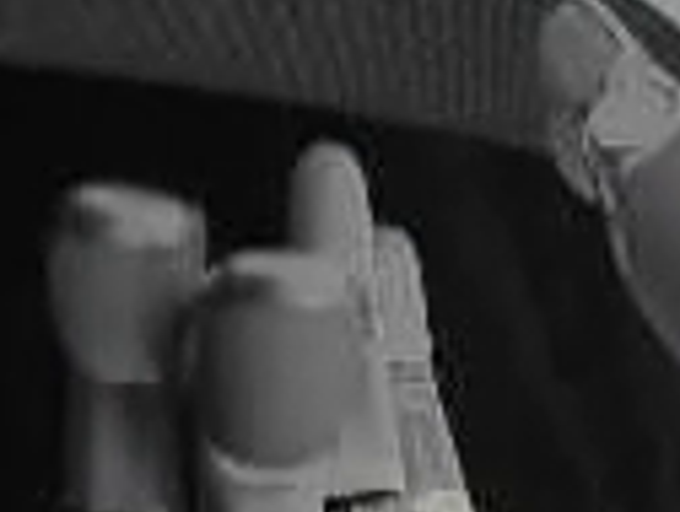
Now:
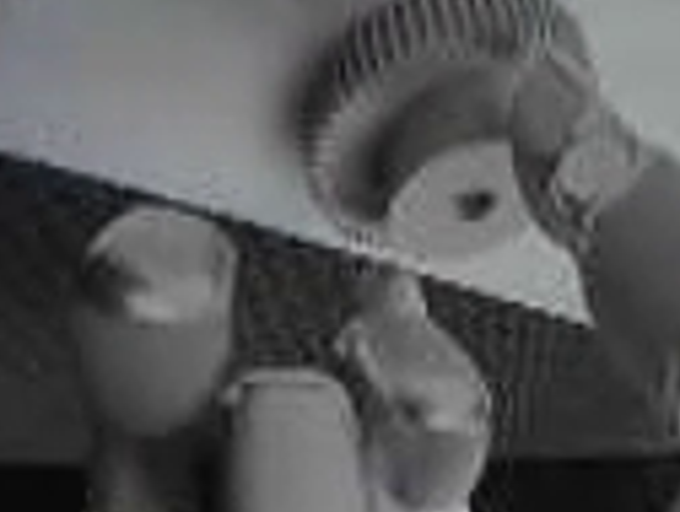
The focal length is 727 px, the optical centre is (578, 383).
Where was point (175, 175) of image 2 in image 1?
out of view
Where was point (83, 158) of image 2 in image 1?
out of view
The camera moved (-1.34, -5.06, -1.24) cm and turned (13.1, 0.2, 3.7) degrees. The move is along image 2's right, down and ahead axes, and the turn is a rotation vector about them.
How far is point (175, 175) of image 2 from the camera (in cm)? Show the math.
Same point in image 1: out of view, so can't triangulate
Depth ≈ 13.0 cm
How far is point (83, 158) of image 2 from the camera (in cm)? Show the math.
Same point in image 1: out of view, so can't triangulate
Depth ≈ 11.6 cm
